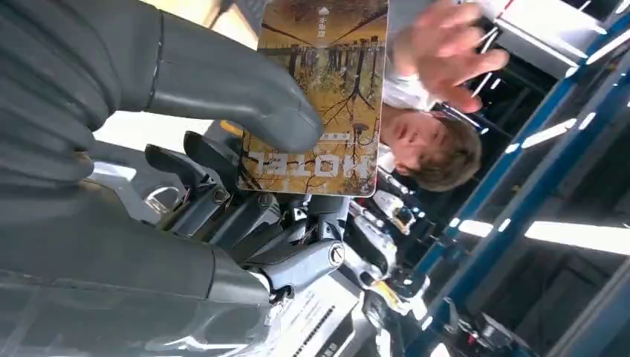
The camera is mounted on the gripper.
**From this vantage point, how far off is the spot at <490, 339>?
A. 1.3 meters B. 1.8 meters**
B

**Is the camera closer to the spot at <557, 175> than to the spot at <476, 209>?
A. Yes B. No**
A

**Determine whether the spot at <575, 155> is positioned farther from the camera than the spot at <226, 26>.
A. No B. Yes**
B

**What's the range from the camera to the spot at <554, 196>?
A. 6.9 meters B. 3.5 meters C. 1.8 meters D. 13.6 meters**
B

**Tell me the distance between the spot at <557, 175> and the spot at <575, 155>.
A. 0.3 meters B. 0.2 meters**
A

**Depth estimate for the spot at <147, 190>, please.
A. 1.9 meters B. 1.1 meters C. 3.2 meters D. 0.7 meters**
A

